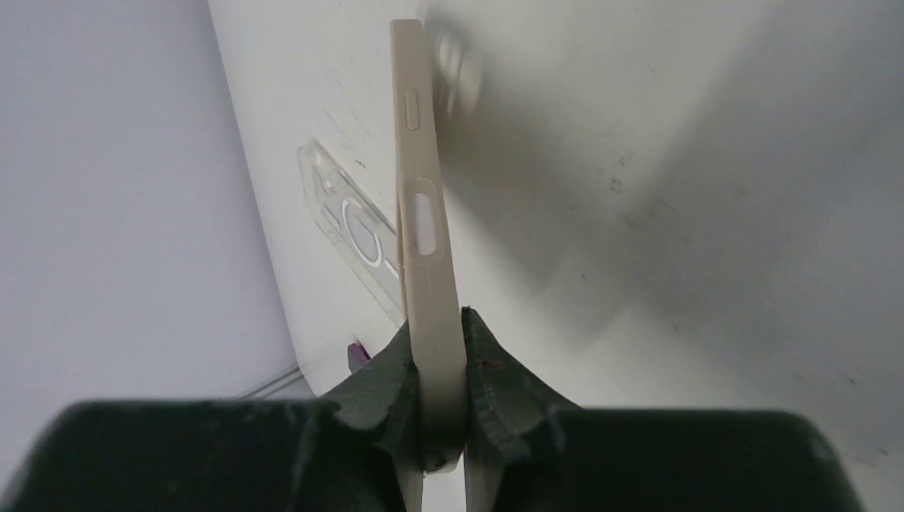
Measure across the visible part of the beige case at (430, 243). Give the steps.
True size ≈ 1.2 cm
Edges: (399, 247), (449, 241)
Apparent size = √((449 − 399)² + (247 − 241)²) = 50 px
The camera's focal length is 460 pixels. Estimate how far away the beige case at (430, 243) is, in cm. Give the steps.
Distance from the camera = focal length × true size ÷ apparent size = 460 × 1.2 ÷ 50 = 11.0 cm
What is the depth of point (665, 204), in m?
0.130
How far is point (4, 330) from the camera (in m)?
0.545
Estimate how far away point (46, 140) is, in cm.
45.5
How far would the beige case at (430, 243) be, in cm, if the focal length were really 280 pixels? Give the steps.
Distance from the camera = focal length × true size ÷ apparent size = 280 × 1.2 ÷ 50 = 6.7 cm
